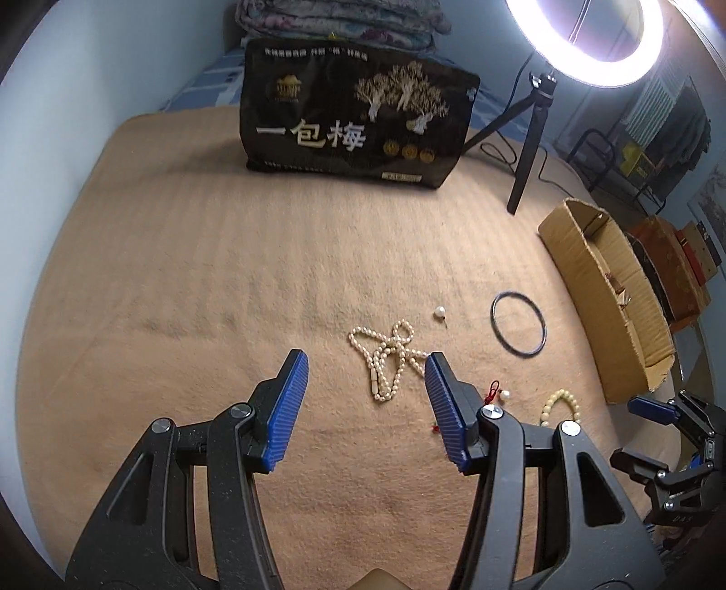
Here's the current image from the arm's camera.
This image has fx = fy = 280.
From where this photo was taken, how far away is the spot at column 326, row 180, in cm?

28.2

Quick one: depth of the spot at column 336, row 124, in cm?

24.3

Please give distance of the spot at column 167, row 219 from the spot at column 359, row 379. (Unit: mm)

228

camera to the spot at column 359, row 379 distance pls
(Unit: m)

0.185

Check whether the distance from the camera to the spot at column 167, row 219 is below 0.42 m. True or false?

True

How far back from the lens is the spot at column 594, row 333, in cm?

23.5

